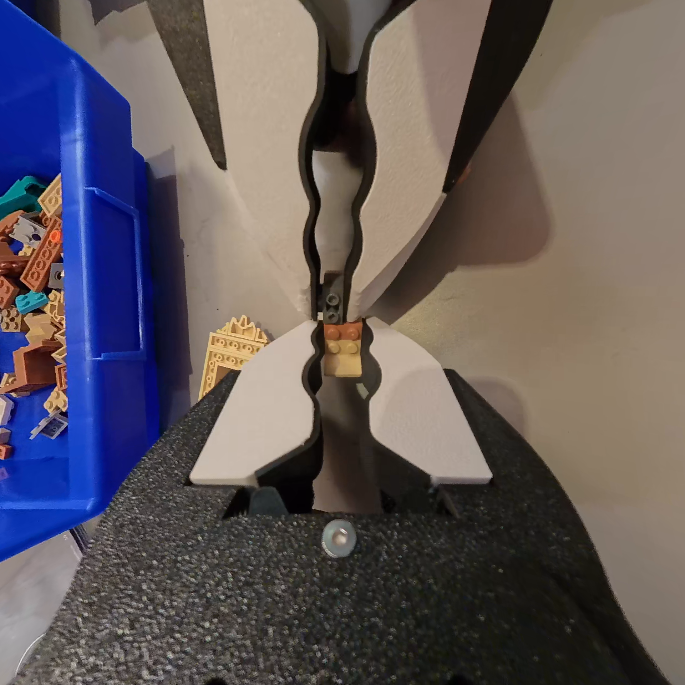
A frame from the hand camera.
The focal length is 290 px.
Tell me which of the surface at (57,178) and the surface at (554,291) is more distant from the lens. Answer in a sentence. -> It's the surface at (57,178).
camera to the surface at (297,241) distance pls
Report lengths in centimetres. Tell me briefly. -> Depth: 9.2 cm.
Depth-wise, the surface at (466,480) or the surface at (36,174): which comes first? Tell me briefly. -> Looks like the surface at (466,480).
Going by depth from the camera, is the surface at (411,34) the nearer one relative to the surface at (673,466)? -> yes
